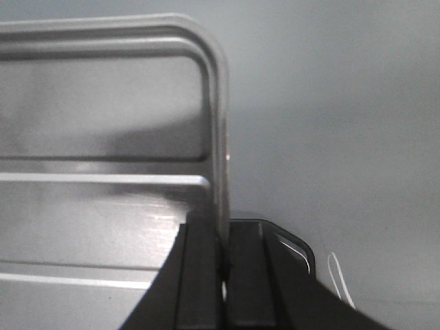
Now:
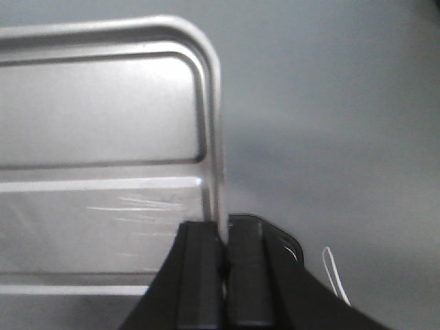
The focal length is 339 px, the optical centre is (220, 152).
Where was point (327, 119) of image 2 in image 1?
[335, 113]
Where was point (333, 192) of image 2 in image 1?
[342, 186]
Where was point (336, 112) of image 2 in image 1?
[344, 105]
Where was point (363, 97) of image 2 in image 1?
[372, 90]
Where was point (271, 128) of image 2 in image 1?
[279, 121]
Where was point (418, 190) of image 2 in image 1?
[428, 185]
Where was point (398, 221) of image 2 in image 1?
[408, 216]
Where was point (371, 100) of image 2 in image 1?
[380, 94]
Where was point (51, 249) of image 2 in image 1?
[56, 182]
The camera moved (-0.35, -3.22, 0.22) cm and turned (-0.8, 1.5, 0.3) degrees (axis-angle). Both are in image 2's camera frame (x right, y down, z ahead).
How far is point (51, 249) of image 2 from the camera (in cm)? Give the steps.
Same point in image 1: (56, 182)
Lens distortion: small
With the camera's turn undone = (56, 182) rotated by (0.8, -1.5, -0.3) degrees = (45, 178)
Parallax in y = 178 − 249 = -71 px
Pixels from centre = 178 − 152 = 26 px
Depth = (focal length × move down − pixels from centre × move ahead) ÷ parallax = (339 × (-3.22) − 26 × 0.22) ÷ (-71) = (-1091.58 − 5.72) ÷ (-71) = -1097.3 ÷ (-71) = 15.5 cm
